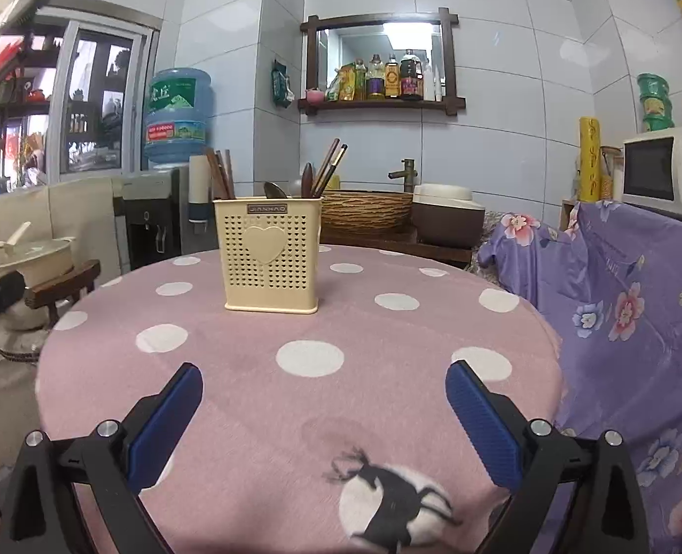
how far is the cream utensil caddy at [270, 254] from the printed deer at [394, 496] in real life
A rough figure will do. About 31 centimeters
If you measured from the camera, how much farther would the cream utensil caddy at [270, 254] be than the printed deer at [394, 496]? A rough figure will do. About 24 centimeters
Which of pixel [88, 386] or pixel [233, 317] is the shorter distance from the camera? Pixel [88, 386]
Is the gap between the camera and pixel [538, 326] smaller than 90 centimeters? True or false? True
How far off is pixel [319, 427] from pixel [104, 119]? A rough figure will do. About 143 centimeters
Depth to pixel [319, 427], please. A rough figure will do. About 21 centimeters
